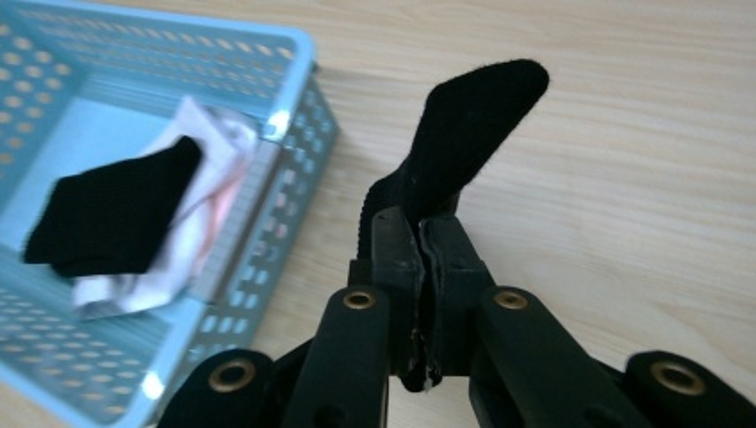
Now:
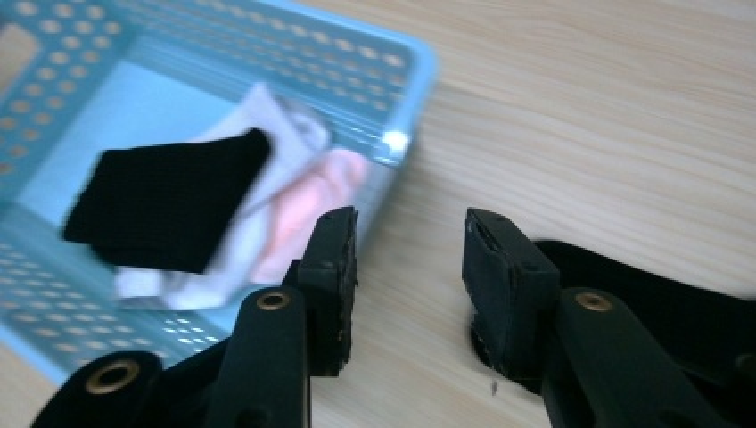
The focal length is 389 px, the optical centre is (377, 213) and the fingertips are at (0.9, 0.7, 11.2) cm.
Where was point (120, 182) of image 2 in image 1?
[72, 203]
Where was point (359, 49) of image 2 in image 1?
[257, 48]
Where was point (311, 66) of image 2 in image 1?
[229, 74]
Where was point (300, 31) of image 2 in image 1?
[208, 41]
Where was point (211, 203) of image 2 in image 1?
[147, 207]
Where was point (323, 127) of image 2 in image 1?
[252, 128]
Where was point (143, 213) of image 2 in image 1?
[90, 226]
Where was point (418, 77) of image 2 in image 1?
[299, 63]
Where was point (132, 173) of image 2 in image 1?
[82, 193]
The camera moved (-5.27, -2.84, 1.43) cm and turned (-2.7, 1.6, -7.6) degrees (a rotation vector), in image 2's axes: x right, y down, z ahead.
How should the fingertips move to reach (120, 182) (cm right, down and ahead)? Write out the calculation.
Same point in image 1: (72, 203)
Lens distortion: small
Corrected for the turn = (72, 203) rotated by (2.7, -1.6, 7.6) degrees = (58, 142)
Parallax in x = 58 − 120 = -62 px
Pixels from centre = 58 − 377 = -319 px
Depth = (focal length × move right − pixels from centre × move ahead) ÷ parallax = (389 × (-5.27) − (-319) × 1.43) ÷ (-62) = (-2050.03 − (-456.17)) ÷ (-62) = -1593.86 ÷ (-62) = 25.7 cm
Right of the camera ≈ -17.2 cm
Down from the camera ≈ -2.0 cm
From the fingertips = (right, down, depth) − fingertips = (-17.2, -2.0, 25.7) − (0.9, 0.7, 11.2) = (-18.1, -2.7, 14.5) cm
Would the fingertips close on that exact spot? no
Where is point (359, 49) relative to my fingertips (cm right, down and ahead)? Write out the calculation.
Same point in image 1: (257, 48)
Lens distortion: small
Corrected for the turn = (257, 48) rotated by (2.7, -1.6, 7.6) degrees = (267, 9)
Parallax in x = 267 − 359 = -92 px
Pixels from centre = 267 − 377 = -110 px
Depth = (focal length × move right − pixels from centre × move ahead) ÷ parallax = (389 × (-5.27) − (-110) × 1.43) ÷ (-92) = (-2050.03 − (-157.3)) ÷ (-92) = -1892.73 ÷ (-92) = 20.6 cm
Right of the camera = (x − centre x) × depth ÷ focal length = (359 − 377) × 20.6 ÷ 389 = -1.0 cm
Down from the camera = (y − centre y) × depth ÷ focal length = (49 − 213) × 20.6 ÷ 389 = -8.7 cm
From the fingertips = (right, down, depth) − fingertips = (-1.0, -8.7, 20.6) − (0.9, 0.7, 11.2) = (-1.9, -9.4, 9.4) cm
Would the fingertips close on that exact spot? no
